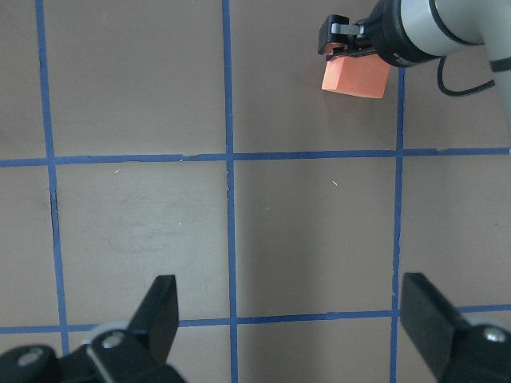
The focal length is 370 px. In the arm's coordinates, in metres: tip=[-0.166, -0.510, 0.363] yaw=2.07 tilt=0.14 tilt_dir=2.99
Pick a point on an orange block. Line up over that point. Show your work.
Orange block: at (361, 76)
Spot straight below the gripper: (254, 193)
Gap right in the image ~ 0.129 m
Gap up in the image ~ 0.146 m
Image right, in the arm's axes = (cos(yaw), sin(yaw)) = (cos(2.07), sin(2.07)) = (-0.479, 0.878)
Image up, in the arm's axes = (-sin(yaw), cos(yaw)) = (-0.878, -0.479)
Move = gap right * image right + gap up * image up = 0.129 * (-0.479, 0.878) + 0.146 * (-0.878, -0.479) = (-0.190, 0.043) m
Goal = tip + move = (-0.166, -0.510) + (-0.190, 0.043) = (-0.356, -0.467) m
Distance to move = sqrt((-0.190)**2 + 0.043**2) = 0.195 m
Lined up before the move (within 0.02 m)? 0.195 >= 0.02, so no
